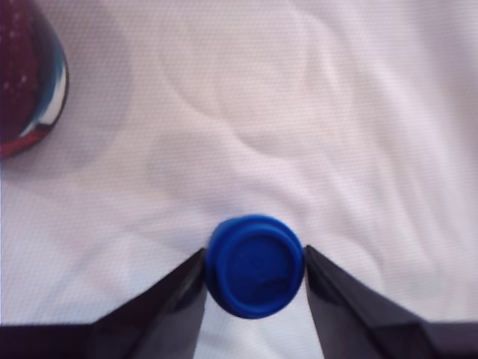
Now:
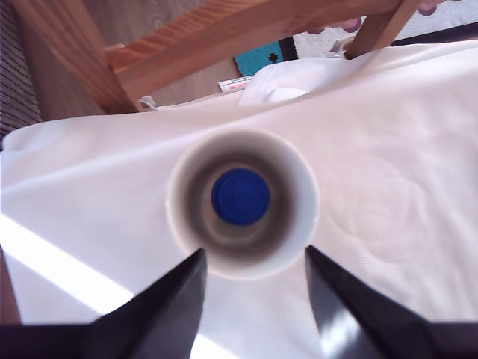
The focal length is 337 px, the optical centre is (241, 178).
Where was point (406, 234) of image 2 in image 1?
[304, 108]
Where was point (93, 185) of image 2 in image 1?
out of view
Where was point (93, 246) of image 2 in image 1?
out of view
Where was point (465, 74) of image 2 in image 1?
out of view
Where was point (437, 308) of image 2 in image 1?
[354, 219]
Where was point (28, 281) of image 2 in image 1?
out of view
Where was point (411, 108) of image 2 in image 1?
out of view
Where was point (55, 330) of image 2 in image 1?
on the gripper
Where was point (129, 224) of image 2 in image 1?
out of view
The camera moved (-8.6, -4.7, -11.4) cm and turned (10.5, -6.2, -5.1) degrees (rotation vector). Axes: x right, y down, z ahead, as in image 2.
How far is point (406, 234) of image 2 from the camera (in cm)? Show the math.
Same point in image 1: (304, 108)
Lens distortion: small
With the camera's turn undone = (304, 108) rotated by (-10.5, 6.2, 5.1) degrees = (344, 177)
Disparity in x = 344 - 406 = -62 px
Pixels from centre = 344 - 241 = 103 px
Depth = (focal length * move right - pixels from centre * move ahead) / disparity = (337 * (-8.6) - 103 * (-11.4)) / (-62) = (-2898.2 - (-1174.2)) / (-62) = -1724 / (-62) = 27.8 cm
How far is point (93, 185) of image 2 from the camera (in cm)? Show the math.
Same point in image 1: out of view, so can't triangulate
Depth ~ 25.7 cm
